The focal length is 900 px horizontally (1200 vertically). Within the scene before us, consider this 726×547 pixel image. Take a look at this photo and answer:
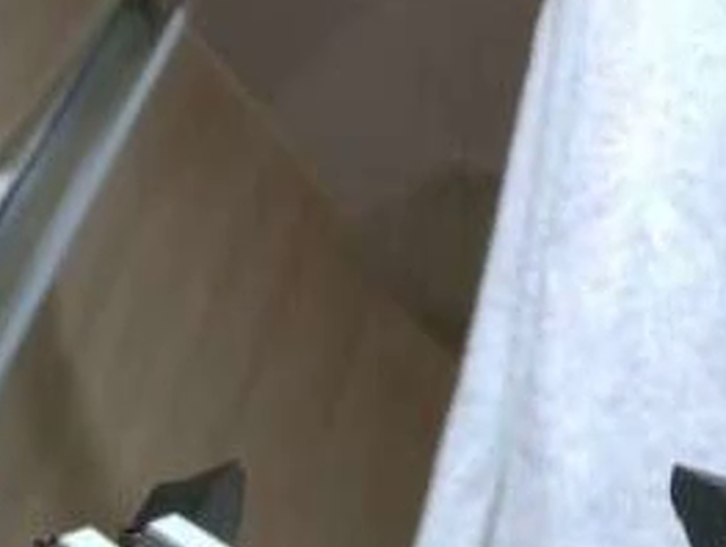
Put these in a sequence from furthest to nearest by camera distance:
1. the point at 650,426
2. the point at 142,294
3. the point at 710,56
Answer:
the point at 142,294 → the point at 710,56 → the point at 650,426

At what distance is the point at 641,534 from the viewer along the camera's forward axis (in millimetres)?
268

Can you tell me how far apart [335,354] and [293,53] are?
0.336 meters

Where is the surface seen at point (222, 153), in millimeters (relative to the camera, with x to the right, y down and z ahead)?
(-200, -132, 1314)

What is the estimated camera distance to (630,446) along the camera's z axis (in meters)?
0.289

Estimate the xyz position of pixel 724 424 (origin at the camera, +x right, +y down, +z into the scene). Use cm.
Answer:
(11.5, 3.6, 28.2)

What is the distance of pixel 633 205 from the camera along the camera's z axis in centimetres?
35.2

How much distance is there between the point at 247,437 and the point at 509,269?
2.530 feet

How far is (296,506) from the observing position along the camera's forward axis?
123.6cm

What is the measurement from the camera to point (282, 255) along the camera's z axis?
1337 mm

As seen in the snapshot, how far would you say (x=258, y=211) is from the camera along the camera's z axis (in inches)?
52.23

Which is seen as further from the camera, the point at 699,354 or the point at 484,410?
the point at 484,410

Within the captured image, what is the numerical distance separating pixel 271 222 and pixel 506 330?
0.891m

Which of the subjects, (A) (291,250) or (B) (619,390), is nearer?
(B) (619,390)

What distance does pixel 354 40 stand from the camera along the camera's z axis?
4.083ft

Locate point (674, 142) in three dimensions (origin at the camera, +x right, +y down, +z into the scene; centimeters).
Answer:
(12.9, -4.1, 36.3)

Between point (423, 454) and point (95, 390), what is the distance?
515 mm

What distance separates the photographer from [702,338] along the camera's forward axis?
0.993ft

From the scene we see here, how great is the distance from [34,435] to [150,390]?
15.0cm

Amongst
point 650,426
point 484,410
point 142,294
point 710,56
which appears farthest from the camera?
point 142,294

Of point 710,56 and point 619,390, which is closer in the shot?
point 619,390

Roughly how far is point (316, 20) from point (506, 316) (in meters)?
0.826

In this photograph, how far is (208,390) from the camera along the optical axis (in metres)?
1.195
